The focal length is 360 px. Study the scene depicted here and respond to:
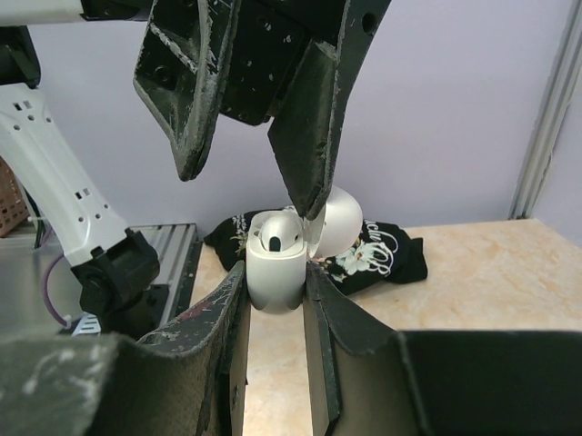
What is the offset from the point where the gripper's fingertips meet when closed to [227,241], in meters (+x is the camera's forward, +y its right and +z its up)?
(0.491, -0.109, -0.016)

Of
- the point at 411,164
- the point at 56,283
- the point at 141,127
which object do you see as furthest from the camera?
the point at 411,164

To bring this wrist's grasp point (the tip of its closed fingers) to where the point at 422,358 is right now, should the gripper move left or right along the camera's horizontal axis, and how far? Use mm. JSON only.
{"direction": "right", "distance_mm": 16}

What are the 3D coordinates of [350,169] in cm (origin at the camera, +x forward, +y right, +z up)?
(73.4, 12.3, 10.6)

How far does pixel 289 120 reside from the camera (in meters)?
0.148

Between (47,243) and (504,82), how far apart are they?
37.39 inches

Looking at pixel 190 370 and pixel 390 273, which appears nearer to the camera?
pixel 190 370

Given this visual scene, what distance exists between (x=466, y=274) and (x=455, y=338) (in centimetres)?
63.1

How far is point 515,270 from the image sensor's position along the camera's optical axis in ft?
1.972

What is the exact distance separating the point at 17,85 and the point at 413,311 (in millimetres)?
557

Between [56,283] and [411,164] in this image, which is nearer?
[56,283]

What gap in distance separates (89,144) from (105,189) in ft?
0.305

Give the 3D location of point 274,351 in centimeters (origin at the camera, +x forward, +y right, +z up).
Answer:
(46.4, -2.2, -17.1)

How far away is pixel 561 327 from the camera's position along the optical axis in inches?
19.18

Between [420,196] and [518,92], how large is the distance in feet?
0.893

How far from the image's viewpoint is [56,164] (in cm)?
38.1

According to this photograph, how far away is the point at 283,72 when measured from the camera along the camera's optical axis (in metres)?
0.162

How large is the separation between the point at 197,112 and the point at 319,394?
0.080 m

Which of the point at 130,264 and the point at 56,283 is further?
the point at 56,283

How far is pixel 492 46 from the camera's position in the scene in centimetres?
64.6

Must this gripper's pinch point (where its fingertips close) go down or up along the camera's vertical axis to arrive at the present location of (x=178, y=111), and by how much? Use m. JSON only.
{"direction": "up", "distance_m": 0.060}

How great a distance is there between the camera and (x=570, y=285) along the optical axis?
0.563 meters

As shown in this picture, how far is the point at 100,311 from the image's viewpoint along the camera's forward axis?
41.7 centimetres

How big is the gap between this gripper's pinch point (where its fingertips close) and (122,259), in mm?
333

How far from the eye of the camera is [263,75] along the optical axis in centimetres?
16.1

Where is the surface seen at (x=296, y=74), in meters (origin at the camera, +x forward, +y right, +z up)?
(0.154, 0.002, 0.063)

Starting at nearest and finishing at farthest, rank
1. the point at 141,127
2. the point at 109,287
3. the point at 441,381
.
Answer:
the point at 441,381 → the point at 109,287 → the point at 141,127
